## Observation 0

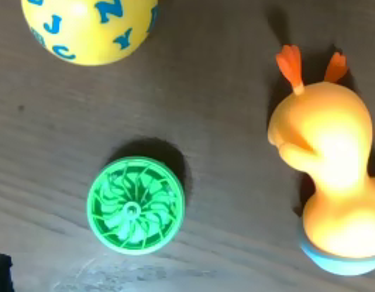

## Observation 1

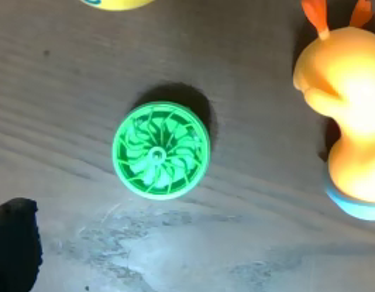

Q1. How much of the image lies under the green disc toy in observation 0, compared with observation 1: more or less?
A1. Less

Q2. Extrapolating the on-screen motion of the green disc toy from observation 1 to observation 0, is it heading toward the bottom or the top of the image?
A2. The bottom

